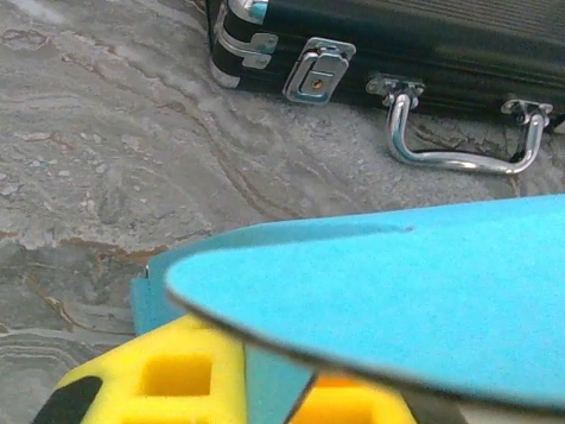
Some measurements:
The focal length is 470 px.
Quick question, how long is the latch @ (321,65)? Round it. Spell it out. -> four centimetres
How far is the latch @ (321,65) from where the picture was taken? Round it. Spell it out. -> twenty-three centimetres
how far between the latch @ (321,65) and the handle @ (402,101)
Round it. Spell it out. -> five centimetres
Quick one: depth of the handle? Round it. Spell it out. -> twenty-five centimetres
